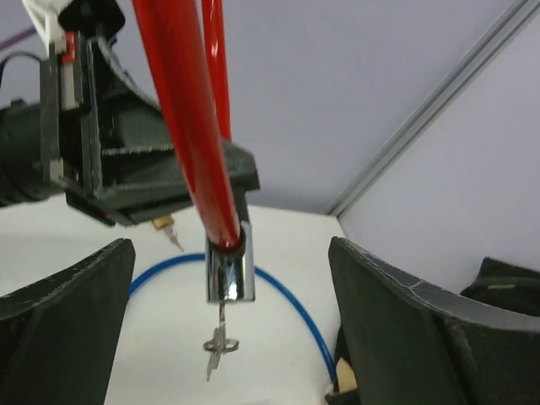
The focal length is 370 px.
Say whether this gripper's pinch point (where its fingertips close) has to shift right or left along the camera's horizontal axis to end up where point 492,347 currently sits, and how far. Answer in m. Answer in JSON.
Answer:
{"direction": "right", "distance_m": 0.050}

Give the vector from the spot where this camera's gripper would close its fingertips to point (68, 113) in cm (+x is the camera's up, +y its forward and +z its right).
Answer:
(6.4, 3.1, -8.8)

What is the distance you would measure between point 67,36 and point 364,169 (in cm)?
73.3

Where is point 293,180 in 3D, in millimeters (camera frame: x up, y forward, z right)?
(48, 818, 49)

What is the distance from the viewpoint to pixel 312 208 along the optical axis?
0.917m

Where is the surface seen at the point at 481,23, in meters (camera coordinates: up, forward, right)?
(0.297, 0.635, 0.347)

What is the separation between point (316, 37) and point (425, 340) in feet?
1.860

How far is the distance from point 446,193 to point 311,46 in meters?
0.372

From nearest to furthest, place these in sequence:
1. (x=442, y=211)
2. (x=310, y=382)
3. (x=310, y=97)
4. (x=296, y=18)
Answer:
(x=296, y=18) → (x=310, y=382) → (x=310, y=97) → (x=442, y=211)

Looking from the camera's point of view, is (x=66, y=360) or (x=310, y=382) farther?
(x=310, y=382)

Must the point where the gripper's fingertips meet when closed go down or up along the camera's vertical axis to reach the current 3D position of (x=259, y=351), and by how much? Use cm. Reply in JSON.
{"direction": "down", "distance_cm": 21.3}

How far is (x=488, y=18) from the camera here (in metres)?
0.633

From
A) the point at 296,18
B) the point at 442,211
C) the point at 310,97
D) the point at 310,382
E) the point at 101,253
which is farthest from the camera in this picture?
the point at 442,211

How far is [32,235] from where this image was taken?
500mm

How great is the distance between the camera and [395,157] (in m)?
0.806

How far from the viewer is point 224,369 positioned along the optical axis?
20.33 inches

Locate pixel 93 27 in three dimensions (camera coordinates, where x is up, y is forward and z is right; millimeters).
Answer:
(115, 228, -116)

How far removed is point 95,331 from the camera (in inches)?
4.07

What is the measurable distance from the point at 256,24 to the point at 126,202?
0.431 metres

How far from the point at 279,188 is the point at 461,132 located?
1.195 feet

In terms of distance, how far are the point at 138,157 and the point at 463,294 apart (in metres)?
0.599

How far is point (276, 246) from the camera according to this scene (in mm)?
736

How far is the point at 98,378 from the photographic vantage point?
10.6 centimetres

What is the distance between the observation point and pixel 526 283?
1.758 ft

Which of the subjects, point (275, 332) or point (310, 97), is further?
point (310, 97)

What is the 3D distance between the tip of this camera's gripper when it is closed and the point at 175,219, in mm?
530

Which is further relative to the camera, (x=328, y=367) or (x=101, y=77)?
(x=328, y=367)
